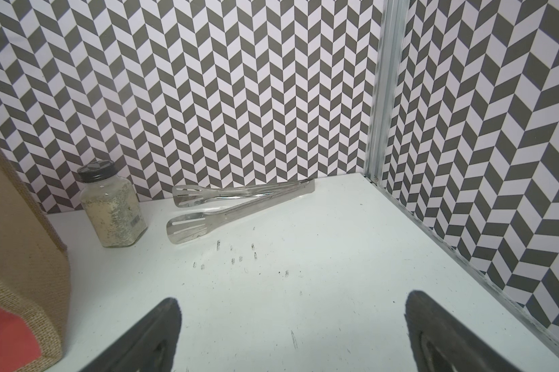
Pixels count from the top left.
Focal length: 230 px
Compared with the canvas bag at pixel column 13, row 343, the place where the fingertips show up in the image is higher.
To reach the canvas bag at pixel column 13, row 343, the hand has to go left.
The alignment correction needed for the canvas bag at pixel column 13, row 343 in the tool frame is 0.219 m left and 0.111 m down.
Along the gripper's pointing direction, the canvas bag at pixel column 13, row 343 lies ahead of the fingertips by 0.047 m.
